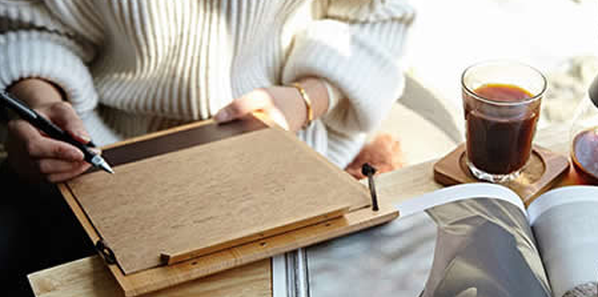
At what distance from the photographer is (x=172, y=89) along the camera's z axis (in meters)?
1.08

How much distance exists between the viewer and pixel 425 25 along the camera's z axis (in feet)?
5.59

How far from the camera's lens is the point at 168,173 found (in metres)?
0.74

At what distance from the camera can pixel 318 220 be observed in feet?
2.17

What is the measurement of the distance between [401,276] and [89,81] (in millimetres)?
635

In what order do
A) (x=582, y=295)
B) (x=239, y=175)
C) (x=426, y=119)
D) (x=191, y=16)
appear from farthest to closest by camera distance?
1. (x=426, y=119)
2. (x=191, y=16)
3. (x=239, y=175)
4. (x=582, y=295)

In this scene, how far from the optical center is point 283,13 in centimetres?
111

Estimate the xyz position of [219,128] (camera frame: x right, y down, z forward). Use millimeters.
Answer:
(-88, -22, 864)

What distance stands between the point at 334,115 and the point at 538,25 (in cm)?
49

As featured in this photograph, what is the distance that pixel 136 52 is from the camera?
107 cm

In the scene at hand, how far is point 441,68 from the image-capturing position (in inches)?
66.1

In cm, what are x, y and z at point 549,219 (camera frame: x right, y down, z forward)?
(22, 6, 66)

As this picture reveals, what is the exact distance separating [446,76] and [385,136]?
0.53 m

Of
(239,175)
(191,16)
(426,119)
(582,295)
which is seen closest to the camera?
(582,295)

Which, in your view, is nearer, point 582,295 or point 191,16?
point 582,295

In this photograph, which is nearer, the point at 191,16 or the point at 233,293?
the point at 233,293

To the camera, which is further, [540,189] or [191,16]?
[191,16]

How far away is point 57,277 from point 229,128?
270mm

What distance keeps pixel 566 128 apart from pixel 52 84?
651mm

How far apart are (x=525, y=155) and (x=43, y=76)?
0.62m

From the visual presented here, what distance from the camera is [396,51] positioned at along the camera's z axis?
1.13m

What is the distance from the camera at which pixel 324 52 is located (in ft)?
3.53

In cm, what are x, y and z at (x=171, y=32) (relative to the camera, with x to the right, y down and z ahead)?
(-17, -16, 105)
